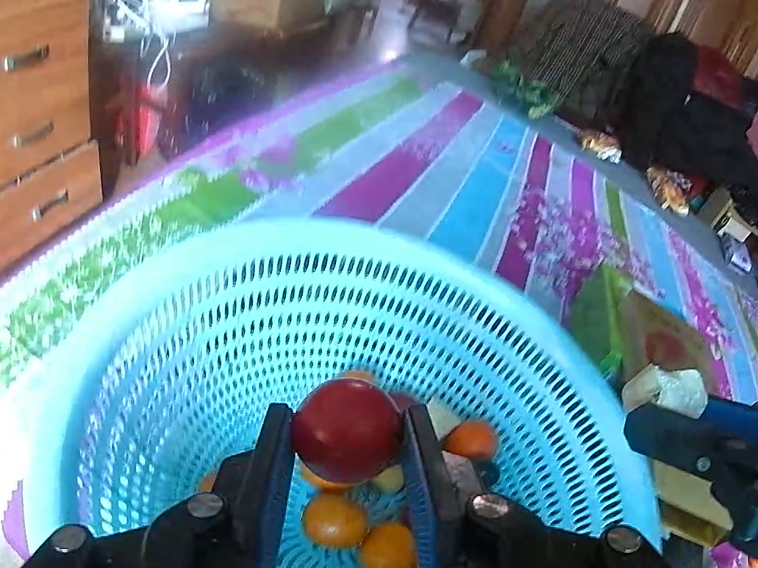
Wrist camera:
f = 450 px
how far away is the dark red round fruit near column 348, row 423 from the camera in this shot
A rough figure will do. approximately 11 centimetres
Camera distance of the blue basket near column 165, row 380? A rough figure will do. approximately 26 centimetres
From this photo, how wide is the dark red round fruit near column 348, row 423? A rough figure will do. approximately 3 centimetres
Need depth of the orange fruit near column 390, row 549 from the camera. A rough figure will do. approximately 24 centimetres
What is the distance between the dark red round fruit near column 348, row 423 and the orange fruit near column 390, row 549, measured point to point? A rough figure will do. approximately 17 centimetres
